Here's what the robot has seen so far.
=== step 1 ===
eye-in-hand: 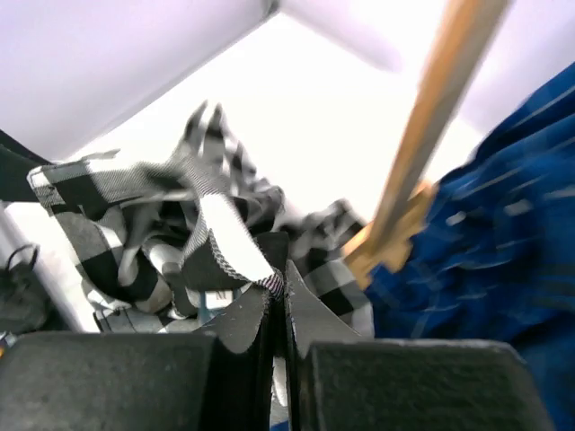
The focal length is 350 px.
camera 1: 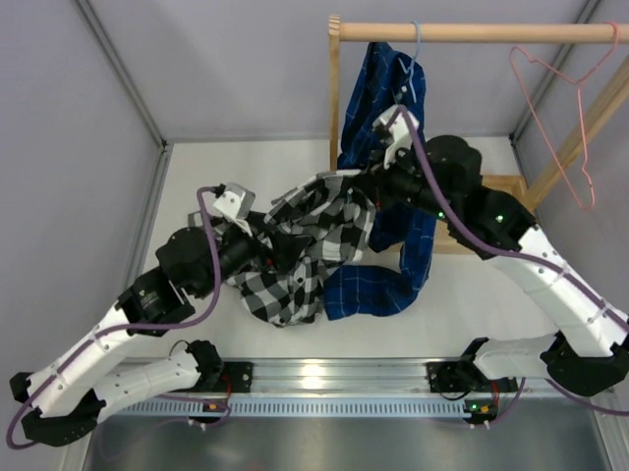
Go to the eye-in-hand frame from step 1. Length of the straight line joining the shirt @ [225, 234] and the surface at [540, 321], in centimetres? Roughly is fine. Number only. 30
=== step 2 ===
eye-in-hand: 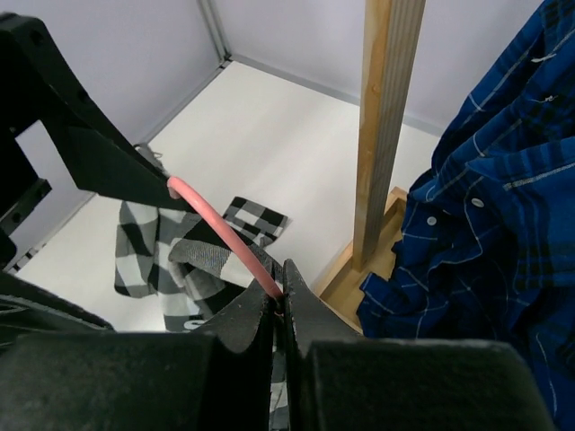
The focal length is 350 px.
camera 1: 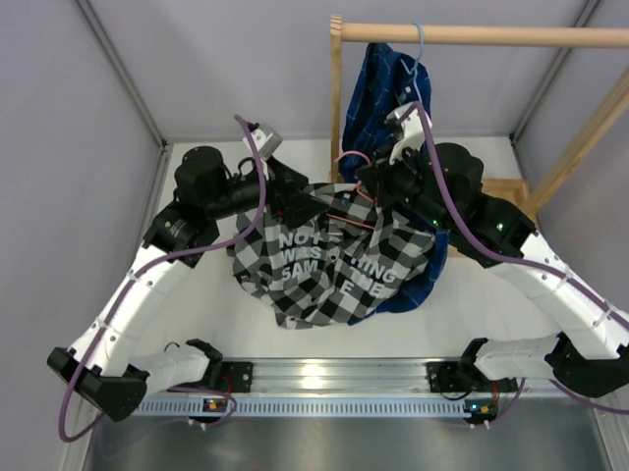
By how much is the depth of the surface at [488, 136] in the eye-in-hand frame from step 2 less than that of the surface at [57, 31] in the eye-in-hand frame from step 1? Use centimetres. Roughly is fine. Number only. 30
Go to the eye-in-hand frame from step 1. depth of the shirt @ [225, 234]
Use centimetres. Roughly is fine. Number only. 12
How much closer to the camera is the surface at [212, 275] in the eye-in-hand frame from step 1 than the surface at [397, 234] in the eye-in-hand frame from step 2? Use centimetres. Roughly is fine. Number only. 45
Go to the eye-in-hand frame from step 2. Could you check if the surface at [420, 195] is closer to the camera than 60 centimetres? yes
